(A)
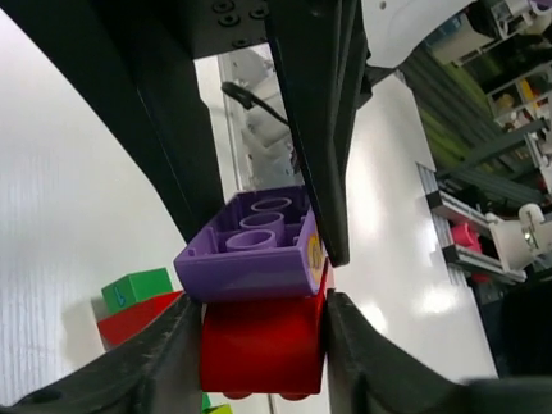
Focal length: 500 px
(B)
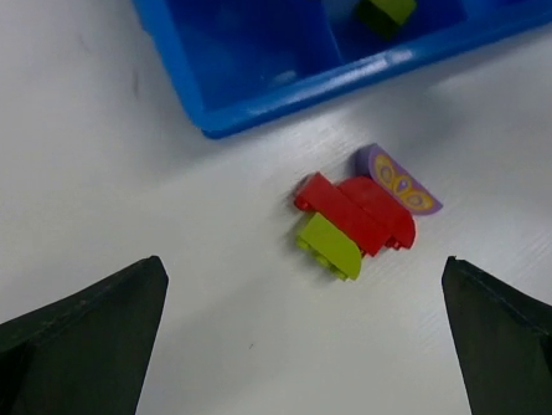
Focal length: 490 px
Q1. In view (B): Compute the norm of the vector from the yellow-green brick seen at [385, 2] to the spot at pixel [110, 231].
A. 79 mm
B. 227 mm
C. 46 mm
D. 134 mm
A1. B

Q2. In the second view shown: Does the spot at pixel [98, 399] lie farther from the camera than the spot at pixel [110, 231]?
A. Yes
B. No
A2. B

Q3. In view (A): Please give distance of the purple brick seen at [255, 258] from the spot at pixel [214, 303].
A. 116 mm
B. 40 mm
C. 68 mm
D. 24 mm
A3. D

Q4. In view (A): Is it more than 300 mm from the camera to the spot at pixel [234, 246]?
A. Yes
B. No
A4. B

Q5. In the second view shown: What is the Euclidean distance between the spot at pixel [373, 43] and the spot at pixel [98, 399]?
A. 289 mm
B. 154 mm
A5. A

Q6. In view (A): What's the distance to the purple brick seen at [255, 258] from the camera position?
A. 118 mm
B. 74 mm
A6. A

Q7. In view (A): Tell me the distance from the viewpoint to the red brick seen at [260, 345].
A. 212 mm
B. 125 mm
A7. B

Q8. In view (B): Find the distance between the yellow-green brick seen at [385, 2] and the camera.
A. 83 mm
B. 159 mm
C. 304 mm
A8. C

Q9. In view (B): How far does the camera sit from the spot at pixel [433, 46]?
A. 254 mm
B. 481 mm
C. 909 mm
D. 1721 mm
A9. A

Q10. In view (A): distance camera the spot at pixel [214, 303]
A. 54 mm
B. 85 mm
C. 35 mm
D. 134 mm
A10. D

